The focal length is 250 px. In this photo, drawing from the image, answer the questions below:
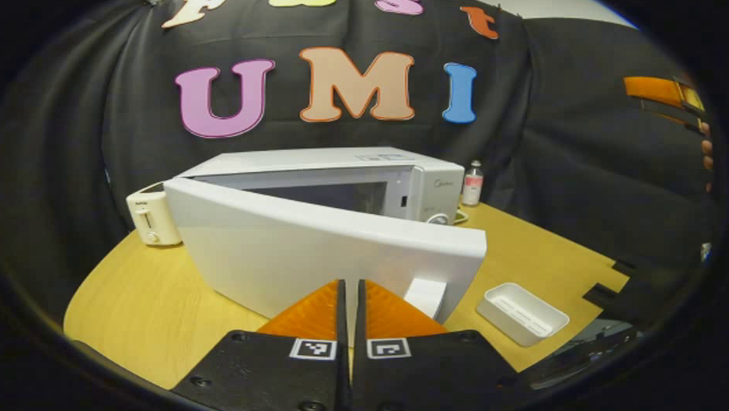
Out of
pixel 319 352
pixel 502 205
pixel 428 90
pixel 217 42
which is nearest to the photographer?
pixel 319 352

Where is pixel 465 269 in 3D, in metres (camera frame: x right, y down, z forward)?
(0.063, 0.046, 0.142)

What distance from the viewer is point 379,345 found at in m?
0.075

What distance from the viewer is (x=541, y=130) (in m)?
0.769

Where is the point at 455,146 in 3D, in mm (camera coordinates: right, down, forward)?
(331, -239, 835)

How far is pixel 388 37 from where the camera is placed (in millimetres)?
601

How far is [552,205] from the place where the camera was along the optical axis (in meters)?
0.789

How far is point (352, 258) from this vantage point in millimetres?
163

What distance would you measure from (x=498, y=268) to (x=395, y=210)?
26.9 cm

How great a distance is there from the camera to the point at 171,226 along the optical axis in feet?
1.442

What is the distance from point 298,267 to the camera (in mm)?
189

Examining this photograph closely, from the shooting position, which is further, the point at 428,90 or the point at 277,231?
the point at 428,90

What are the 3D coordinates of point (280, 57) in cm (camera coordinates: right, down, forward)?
(-23.2, -46.8, 54.7)

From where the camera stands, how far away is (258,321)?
29.8 centimetres

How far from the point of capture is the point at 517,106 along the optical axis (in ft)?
2.597

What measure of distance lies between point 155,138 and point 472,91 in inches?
42.68

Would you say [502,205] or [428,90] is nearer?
[428,90]

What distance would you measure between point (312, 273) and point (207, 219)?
12.1cm

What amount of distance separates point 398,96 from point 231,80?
1.661 ft

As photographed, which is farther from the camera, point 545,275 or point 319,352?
point 545,275

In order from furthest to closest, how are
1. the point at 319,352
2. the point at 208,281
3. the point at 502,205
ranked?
the point at 502,205
the point at 208,281
the point at 319,352

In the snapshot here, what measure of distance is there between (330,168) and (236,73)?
530 millimetres

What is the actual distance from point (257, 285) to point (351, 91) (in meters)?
0.637
